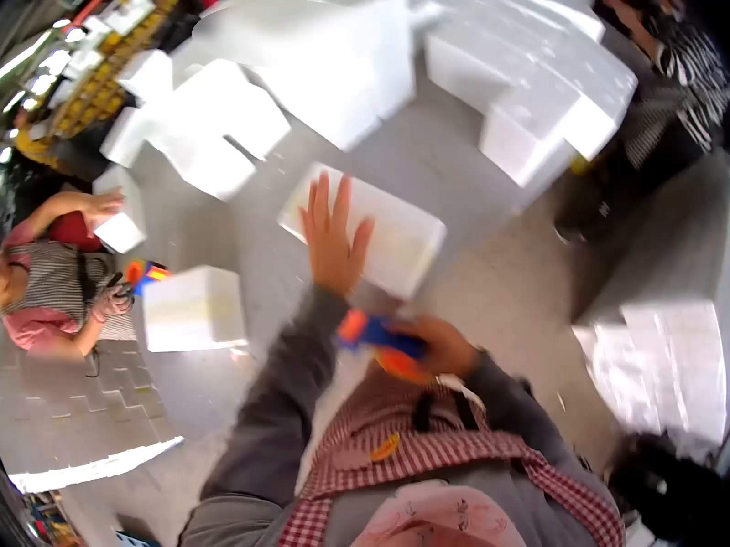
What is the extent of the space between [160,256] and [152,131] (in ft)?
1.242

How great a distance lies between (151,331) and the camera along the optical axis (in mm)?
468

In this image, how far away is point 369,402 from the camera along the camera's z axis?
0.584 m

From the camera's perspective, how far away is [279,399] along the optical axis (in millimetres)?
287

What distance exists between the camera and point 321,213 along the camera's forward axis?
342 millimetres

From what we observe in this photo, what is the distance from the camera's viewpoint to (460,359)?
0.354 m

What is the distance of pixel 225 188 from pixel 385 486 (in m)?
0.645

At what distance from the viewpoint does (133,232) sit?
2.022 ft

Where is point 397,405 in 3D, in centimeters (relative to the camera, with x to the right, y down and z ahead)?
(7.1, 27.4, 53.6)

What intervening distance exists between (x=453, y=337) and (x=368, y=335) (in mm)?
134

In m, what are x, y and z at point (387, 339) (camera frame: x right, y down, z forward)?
(0.034, 0.099, 0.415)

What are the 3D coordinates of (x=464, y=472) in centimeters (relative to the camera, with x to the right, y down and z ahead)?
(9.2, 17.8, 19.2)

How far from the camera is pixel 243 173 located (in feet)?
1.955

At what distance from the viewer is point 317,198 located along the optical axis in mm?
345

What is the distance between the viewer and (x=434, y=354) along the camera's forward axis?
0.375 meters
